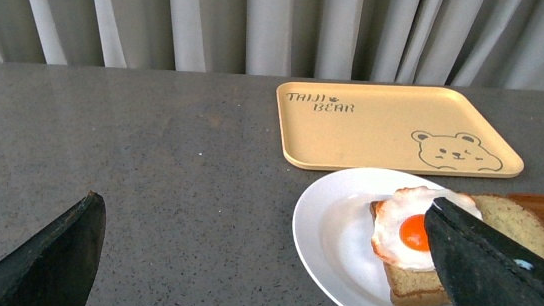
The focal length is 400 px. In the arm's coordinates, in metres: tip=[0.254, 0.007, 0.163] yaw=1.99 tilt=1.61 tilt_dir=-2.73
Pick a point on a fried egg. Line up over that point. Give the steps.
Fried egg: at (412, 228)
Going straight down, the gripper lands: below the picture
Error right in the picture ≈ 0.170 m
Error up in the picture ≈ 0.198 m
Picture right, in the arm's axes = (cos(yaw), sin(yaw)) = (cos(1.99), sin(1.99)) = (-0.407, 0.913)
Picture up, in the arm's axes = (-sin(yaw), cos(yaw)) = (-0.913, -0.407)
Move = error right × picture right + error up × picture up = 0.170 × (-0.407, 0.913) + 0.198 × (-0.913, -0.407) = (-0.250, 0.075) m
Goal = tip + move = (0.254, 0.007) + (-0.250, 0.075) = (0.004, 0.082) m
Length of the move = √((-0.250)² + 0.075²) = 0.261 m
Lined up before moving (within 0.02 m)? 0.261 ≥ 0.02, so no
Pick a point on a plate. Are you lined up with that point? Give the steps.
Plate: at (338, 228)
Going straight down, the gripper lands: below the picture
Error right in the picture ≈ 0.115 m
Error up in the picture ≈ 0.233 m
Picture right, in the arm's axes = (cos(yaw), sin(yaw)) = (cos(1.99), sin(1.99)) = (-0.407, 0.913)
Picture up, in the arm's axes = (-sin(yaw), cos(yaw)) = (-0.913, -0.407)
Move = error right × picture right + error up × picture up = 0.115 × (-0.407, 0.913) + 0.233 × (-0.913, -0.407) = (-0.260, 0.010) m
Goal = tip + move = (0.254, 0.007) + (-0.260, 0.010) = (-0.006, 0.017) m
Length of the move = √((-0.260)² + 0.010²) = 0.260 m
Lined up (within 0.02 m)? 0.260 ≥ 0.02, so no
